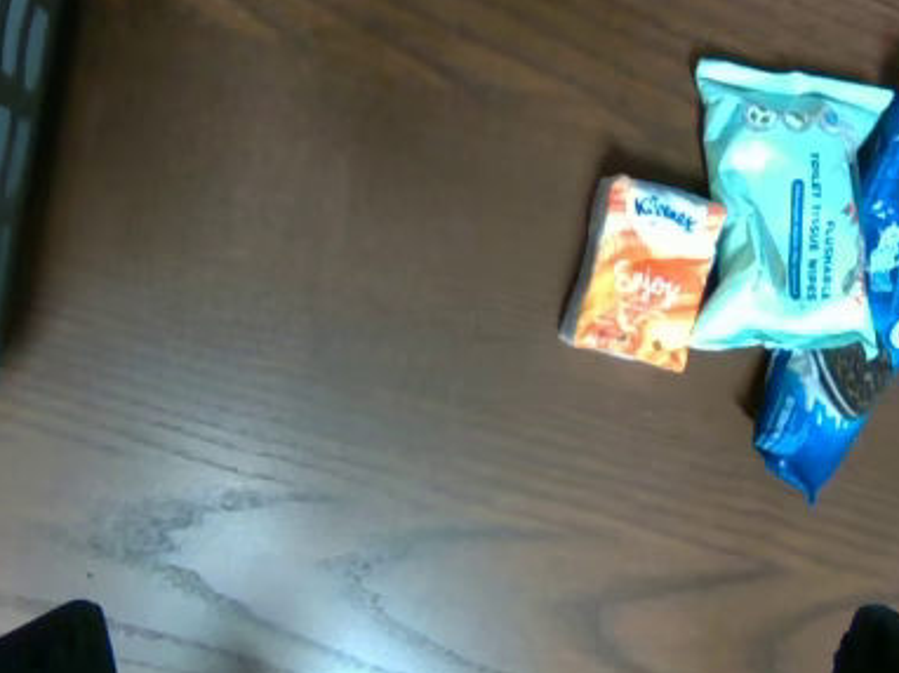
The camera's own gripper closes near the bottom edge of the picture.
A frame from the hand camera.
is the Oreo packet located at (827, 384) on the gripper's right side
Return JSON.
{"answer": true}
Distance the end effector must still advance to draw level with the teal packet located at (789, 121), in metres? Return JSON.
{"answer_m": 0.254}
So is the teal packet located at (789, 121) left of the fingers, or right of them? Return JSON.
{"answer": "right"}
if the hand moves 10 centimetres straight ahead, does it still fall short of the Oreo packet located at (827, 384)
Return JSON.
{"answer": true}
